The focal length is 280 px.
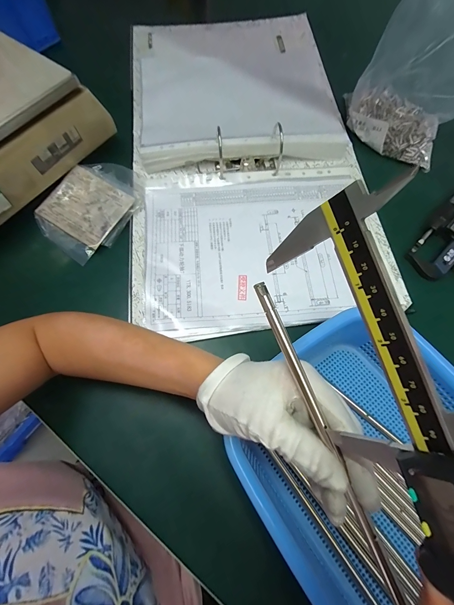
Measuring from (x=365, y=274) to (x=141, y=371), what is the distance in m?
0.190

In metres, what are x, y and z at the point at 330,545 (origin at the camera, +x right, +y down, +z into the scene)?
(0.091, 0.214, 0.248)

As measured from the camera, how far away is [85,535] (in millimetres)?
211

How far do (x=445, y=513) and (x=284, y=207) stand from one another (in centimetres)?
35.9

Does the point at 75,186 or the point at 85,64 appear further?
the point at 85,64

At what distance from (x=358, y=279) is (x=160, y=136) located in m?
0.399

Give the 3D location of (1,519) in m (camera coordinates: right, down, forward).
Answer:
(-0.144, 0.139, 0.180)

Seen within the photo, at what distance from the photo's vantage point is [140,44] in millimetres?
508

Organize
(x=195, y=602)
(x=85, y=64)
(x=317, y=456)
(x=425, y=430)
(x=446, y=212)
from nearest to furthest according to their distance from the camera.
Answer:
(x=425, y=430)
(x=317, y=456)
(x=195, y=602)
(x=446, y=212)
(x=85, y=64)

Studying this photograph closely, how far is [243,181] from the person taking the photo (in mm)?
408

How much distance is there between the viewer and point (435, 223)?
379 mm

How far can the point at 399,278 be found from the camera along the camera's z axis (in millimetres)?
365

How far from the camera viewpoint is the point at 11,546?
0.177m

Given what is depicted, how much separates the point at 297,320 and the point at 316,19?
4.236 feet

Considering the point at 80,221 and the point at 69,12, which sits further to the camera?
the point at 69,12

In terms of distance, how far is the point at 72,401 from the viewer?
0.308m

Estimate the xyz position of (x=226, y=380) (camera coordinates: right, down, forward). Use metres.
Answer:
(0.000, 0.055, 0.199)

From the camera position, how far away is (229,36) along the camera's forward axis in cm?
52.2

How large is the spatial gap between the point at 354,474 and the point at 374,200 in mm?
145

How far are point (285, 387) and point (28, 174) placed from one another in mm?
396

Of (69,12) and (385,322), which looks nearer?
(385,322)

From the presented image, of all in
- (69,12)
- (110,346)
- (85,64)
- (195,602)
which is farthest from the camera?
(69,12)

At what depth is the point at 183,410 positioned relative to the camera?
0.328 meters
